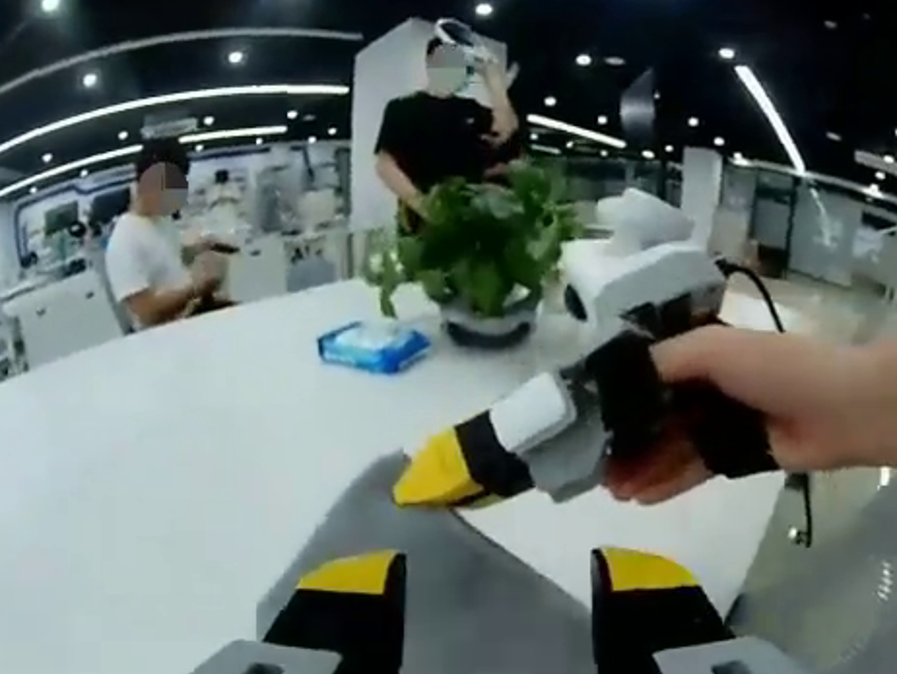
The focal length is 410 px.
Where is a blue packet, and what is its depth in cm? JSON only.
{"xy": [375, 344], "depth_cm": 62.4}
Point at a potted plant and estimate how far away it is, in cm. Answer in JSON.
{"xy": [484, 245], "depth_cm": 60.7}
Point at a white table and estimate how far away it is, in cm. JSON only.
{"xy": [144, 490], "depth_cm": 32.6}
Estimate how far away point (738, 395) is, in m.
0.15
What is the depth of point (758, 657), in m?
0.05
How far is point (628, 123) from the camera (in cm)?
172.7
